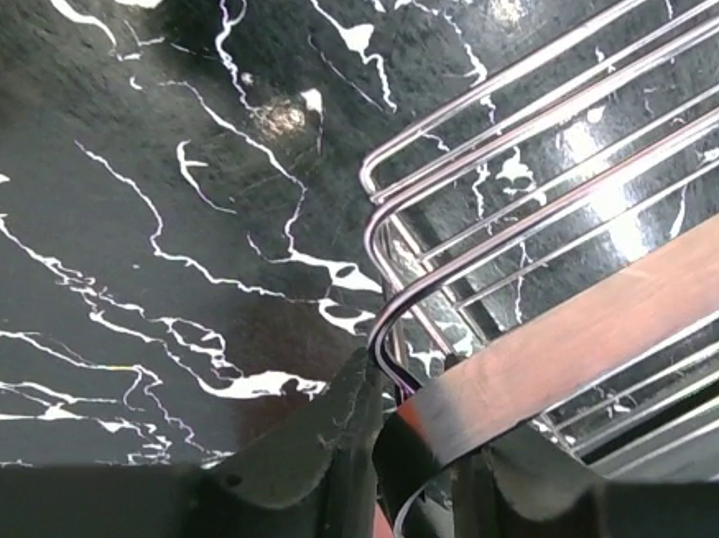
Query: Compute the depth of pixel 683,68 in camera coordinates. Report lengths in mm. Just the number.
Result: 193
Query: Which is nearer to us in this shot, pixel 321,203 or pixel 446,385?
Result: pixel 446,385
Query: Is pixel 660,260 in front of pixel 525,96, as seen from the camera? True or false?
Result: true
Query: Pick the farther one: pixel 573,176 or pixel 604,469.
Result: pixel 604,469
Query: Next, the distance between pixel 604,469 and pixel 525,96. Report lengths in mm. Just the number.
Result: 274
Query: What's the length of the vector from pixel 683,68 to pixel 446,385? Report lengths in mm. Just the number.
Result: 151
Query: Quick check: how far is pixel 321,203 from pixel 573,176? Report lengths in mm. Just the number.
Result: 86
